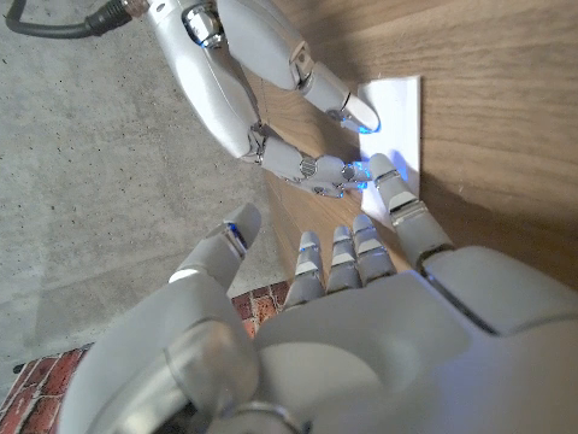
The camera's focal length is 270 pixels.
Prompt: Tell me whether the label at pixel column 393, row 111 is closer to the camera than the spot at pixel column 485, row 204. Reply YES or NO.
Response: NO

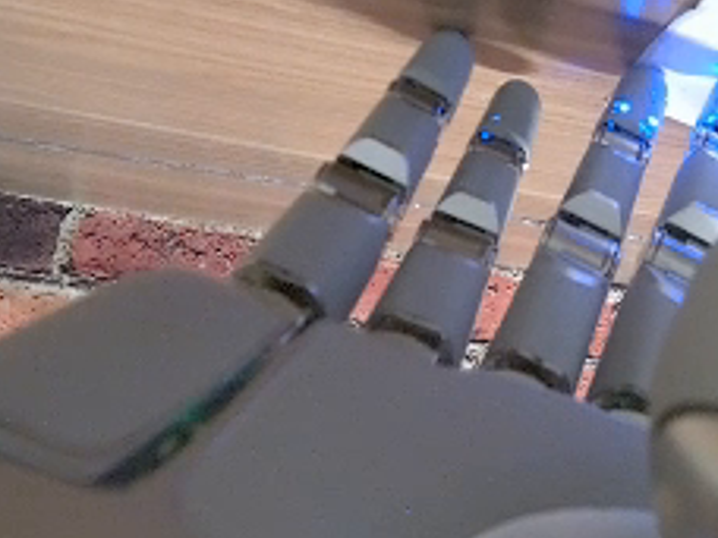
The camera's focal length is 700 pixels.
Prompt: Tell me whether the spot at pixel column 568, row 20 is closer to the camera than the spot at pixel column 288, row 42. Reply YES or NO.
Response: YES

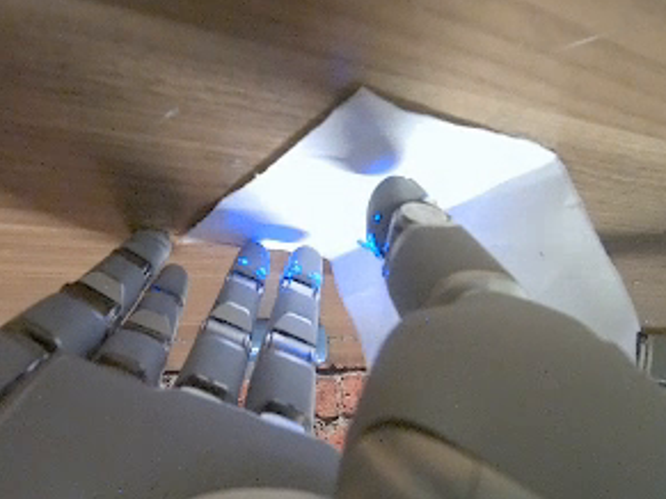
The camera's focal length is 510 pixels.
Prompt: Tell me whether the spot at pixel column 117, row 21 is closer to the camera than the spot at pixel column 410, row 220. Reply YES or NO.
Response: YES

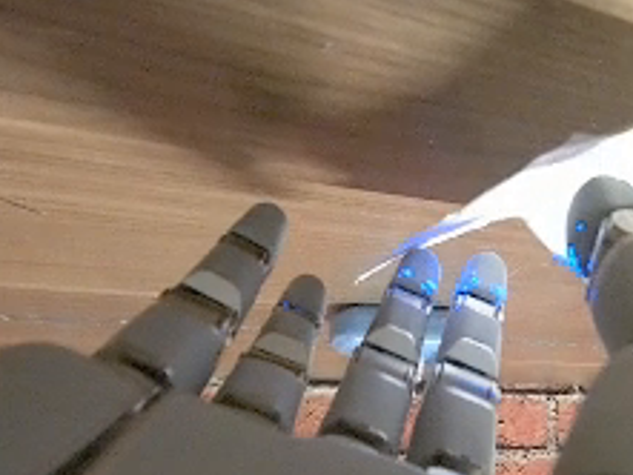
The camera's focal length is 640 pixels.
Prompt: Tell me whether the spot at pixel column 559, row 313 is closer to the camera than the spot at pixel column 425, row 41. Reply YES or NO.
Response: NO

